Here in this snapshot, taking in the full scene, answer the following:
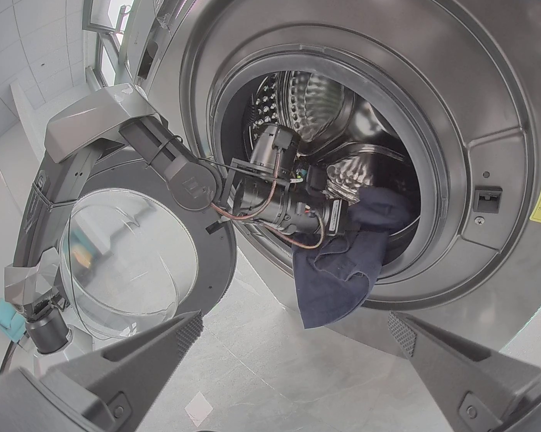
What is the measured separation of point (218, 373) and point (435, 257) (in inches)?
27.46

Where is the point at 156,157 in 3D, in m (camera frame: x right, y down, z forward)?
(-0.127, -0.064, 0.203)

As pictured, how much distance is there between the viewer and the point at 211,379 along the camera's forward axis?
53.3cm

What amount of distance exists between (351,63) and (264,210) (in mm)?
166

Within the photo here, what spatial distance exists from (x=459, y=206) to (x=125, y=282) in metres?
0.56

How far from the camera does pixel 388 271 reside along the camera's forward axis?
0.22 m

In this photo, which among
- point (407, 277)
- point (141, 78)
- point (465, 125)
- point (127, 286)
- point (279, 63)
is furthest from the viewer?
point (127, 286)

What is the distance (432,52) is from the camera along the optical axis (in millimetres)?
75

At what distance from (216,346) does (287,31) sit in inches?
32.80

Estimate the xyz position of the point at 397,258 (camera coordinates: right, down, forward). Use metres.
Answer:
(0.146, 0.050, 0.202)

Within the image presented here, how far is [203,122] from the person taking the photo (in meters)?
0.29

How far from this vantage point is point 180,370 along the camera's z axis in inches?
23.72

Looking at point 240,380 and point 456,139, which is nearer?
point 456,139

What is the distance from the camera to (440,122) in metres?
0.10

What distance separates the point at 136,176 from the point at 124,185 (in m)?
0.03

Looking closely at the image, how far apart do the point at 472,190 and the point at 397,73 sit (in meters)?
0.10

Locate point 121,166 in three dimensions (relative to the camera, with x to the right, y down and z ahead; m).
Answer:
(-0.259, -0.084, 0.297)

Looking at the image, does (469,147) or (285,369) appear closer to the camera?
(469,147)

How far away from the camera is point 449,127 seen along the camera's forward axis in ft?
0.32

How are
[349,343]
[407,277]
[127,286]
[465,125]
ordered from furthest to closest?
[349,343]
[127,286]
[407,277]
[465,125]

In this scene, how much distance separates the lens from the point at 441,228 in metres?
0.14

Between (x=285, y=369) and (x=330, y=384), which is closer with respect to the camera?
(x=330, y=384)

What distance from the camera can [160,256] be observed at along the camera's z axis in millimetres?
378
